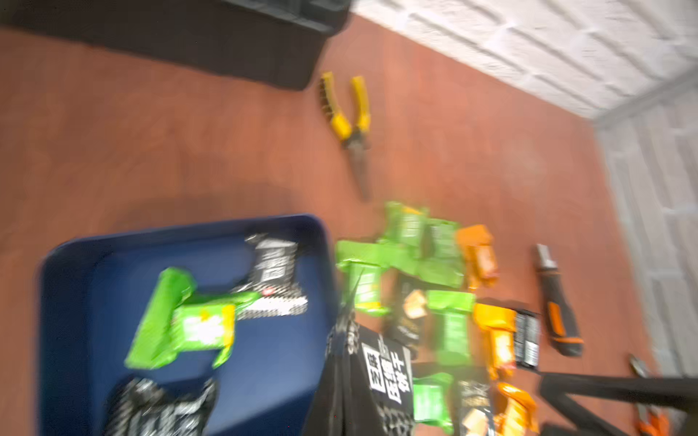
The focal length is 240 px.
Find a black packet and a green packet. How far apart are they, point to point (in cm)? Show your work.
Black packet: pixel (144, 412), depth: about 17.3 cm
Green packet: pixel (187, 321), depth: about 19.0 cm
Gap in the image plane: about 5.8 cm
Depth gap = 19.0 - 17.3 = 1.7 cm
Straight-line distance = sqrt(gap in the image plane^2 + depth gap^2) = sqrt(5.8^2 + 1.7^2) = 6.0 cm
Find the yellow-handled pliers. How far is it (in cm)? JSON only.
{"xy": [350, 133], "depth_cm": 30.2}
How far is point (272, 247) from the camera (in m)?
0.227
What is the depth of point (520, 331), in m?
0.333
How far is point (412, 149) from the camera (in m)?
0.354
